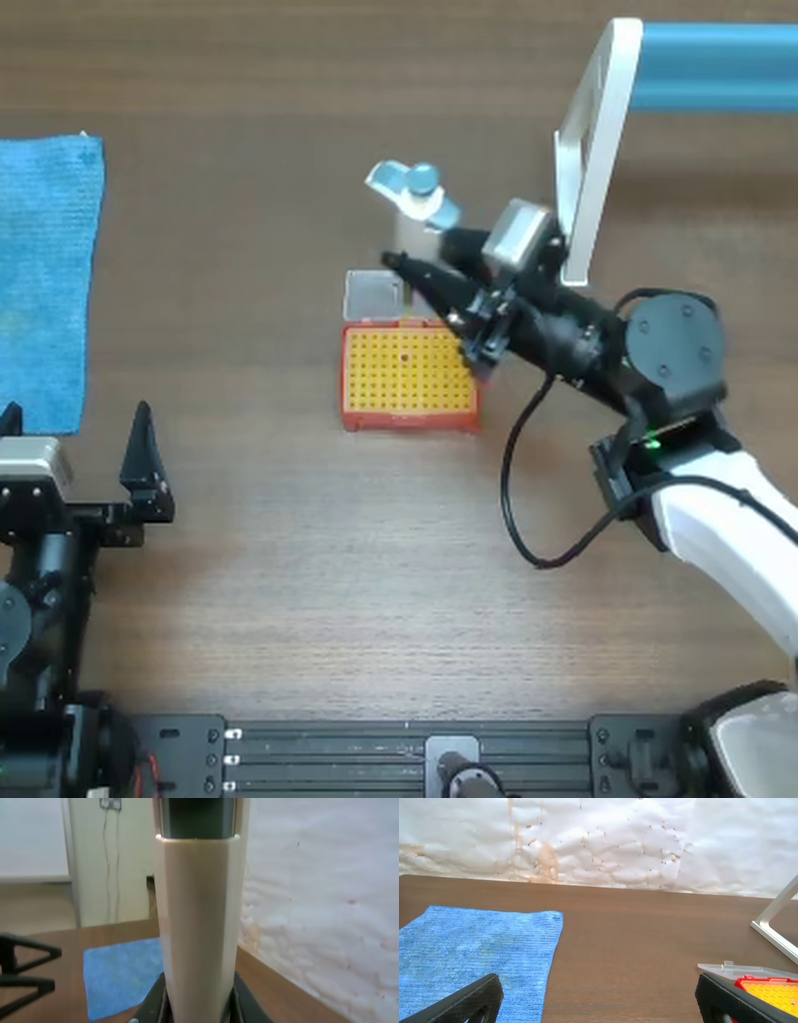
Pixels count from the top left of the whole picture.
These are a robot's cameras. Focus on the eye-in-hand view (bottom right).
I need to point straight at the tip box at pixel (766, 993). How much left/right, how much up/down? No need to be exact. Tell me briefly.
0.20 m right and 0.12 m down, roughly.
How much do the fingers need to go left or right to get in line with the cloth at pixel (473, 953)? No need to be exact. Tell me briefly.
About 0.22 m left, I think.
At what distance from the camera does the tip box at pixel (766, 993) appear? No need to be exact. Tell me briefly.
About 0.24 m.
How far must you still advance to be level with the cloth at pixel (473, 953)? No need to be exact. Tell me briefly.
0.18 m more.
